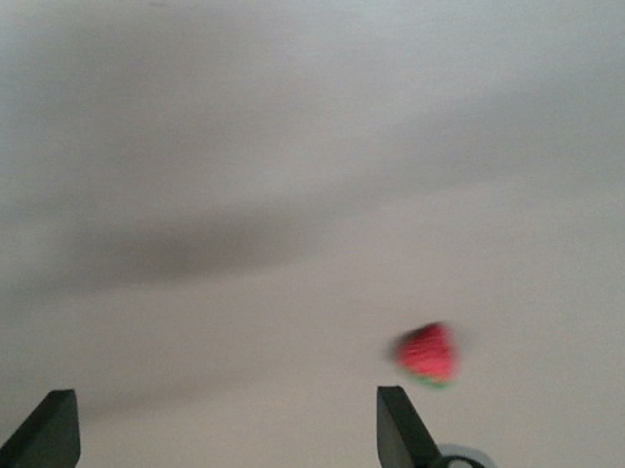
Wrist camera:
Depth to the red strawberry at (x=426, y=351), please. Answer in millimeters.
It's 315 mm away.

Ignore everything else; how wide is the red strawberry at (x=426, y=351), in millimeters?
It measures about 35 mm.

